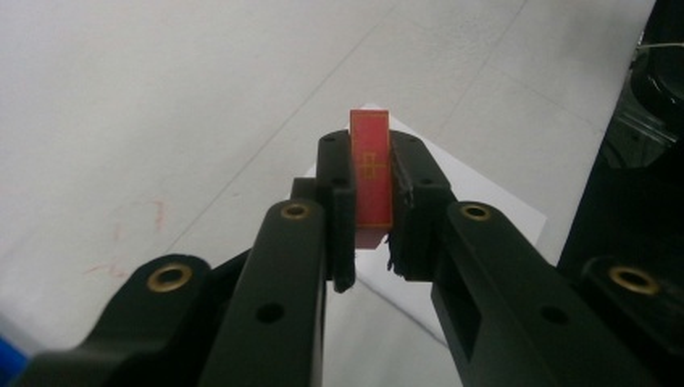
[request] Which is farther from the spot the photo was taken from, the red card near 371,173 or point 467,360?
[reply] The red card near 371,173.
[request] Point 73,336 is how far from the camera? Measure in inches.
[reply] About 7.0 in.
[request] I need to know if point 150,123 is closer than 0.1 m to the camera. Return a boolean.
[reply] False
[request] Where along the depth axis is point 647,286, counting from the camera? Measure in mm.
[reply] About 62 mm.
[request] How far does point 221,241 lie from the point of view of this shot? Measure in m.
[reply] About 0.206 m.
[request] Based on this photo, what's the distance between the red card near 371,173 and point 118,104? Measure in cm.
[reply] About 21.4 cm.
